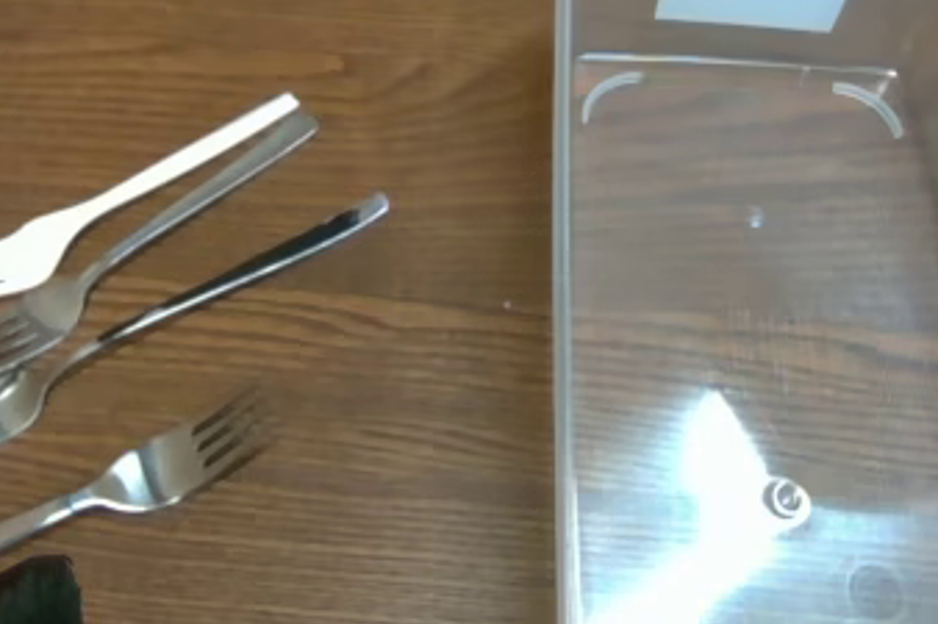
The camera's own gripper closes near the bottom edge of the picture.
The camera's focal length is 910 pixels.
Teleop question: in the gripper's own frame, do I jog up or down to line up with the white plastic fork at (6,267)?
down

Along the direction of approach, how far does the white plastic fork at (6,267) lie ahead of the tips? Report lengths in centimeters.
24.5 cm

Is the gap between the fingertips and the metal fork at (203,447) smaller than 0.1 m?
no

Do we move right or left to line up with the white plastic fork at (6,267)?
left

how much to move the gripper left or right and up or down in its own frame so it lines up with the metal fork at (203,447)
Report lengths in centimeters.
left by 11.5 cm, then down by 12.2 cm

